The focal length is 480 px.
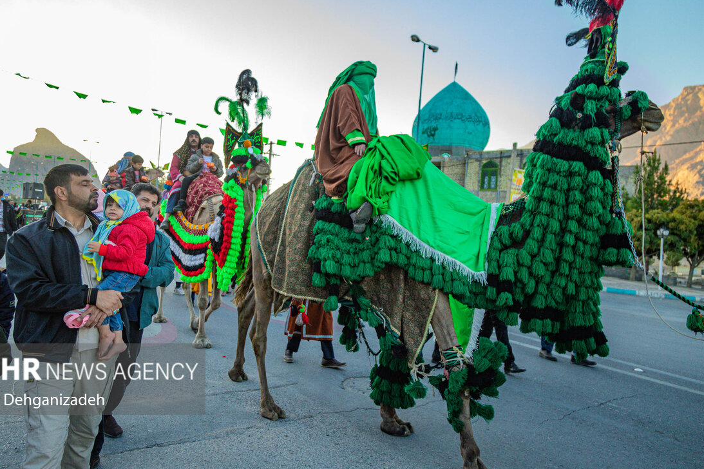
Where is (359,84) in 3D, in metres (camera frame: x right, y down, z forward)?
(0.06, -1.29, 4.13)

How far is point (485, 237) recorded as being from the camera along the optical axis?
3.47 metres

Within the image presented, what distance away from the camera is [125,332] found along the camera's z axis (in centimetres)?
304

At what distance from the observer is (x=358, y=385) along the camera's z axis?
516 centimetres

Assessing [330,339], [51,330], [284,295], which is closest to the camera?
[51,330]

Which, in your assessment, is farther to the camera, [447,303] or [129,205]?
[447,303]

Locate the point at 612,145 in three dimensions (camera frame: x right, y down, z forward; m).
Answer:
(1.77, -0.61, 3.35)

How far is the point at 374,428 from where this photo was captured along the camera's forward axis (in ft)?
13.4

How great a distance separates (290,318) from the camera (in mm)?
5900

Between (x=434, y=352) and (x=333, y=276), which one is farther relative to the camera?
(x=434, y=352)

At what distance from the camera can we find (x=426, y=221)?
3515 millimetres

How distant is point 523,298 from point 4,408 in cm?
413

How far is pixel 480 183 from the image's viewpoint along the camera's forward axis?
36190mm

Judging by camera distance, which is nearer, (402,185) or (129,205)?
(129,205)

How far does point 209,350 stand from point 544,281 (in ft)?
13.9

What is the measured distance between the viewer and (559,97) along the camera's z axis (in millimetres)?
3421

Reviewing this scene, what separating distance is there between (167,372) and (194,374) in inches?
11.5

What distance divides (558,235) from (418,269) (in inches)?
37.2

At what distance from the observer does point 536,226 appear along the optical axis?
3273 millimetres

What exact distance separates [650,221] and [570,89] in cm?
2451

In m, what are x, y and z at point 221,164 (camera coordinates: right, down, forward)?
(-2.15, -1.15, 7.77)

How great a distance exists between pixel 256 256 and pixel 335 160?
1.38 m

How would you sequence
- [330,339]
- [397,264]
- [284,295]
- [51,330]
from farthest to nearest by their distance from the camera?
[330,339] → [284,295] → [397,264] → [51,330]
